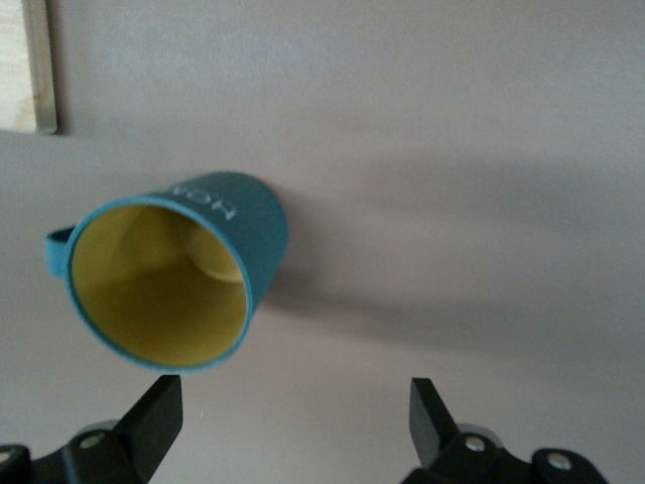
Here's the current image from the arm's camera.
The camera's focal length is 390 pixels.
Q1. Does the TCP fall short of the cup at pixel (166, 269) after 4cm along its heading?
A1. yes

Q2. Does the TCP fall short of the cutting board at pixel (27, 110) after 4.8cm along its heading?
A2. yes

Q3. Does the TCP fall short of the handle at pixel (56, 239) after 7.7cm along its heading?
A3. no

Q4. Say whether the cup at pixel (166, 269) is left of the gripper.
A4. yes

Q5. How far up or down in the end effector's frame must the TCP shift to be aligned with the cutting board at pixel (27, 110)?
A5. 12.9cm up

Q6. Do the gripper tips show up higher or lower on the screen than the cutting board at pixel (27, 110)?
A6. lower

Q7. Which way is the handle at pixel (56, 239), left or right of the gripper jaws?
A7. left

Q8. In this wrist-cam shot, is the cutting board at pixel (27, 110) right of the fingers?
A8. no

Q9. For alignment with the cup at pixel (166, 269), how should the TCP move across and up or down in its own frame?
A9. 8.3cm left / 3.6cm up

